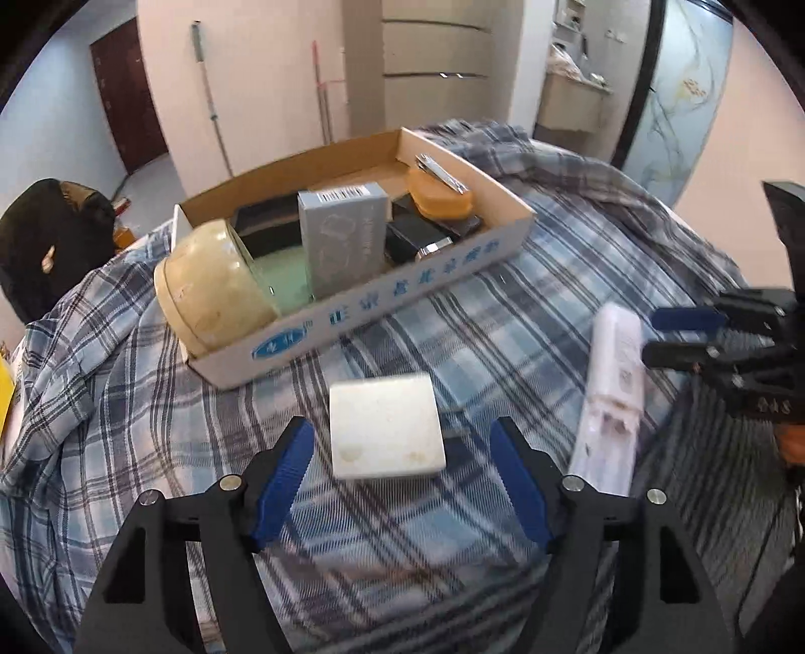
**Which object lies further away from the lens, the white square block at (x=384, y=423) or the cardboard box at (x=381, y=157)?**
The cardboard box.

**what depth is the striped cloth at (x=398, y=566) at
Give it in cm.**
10.4 centimetres.

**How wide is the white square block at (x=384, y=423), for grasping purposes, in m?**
0.048 metres.

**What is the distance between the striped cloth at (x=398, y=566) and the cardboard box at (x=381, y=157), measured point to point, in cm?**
34.4 centimetres.

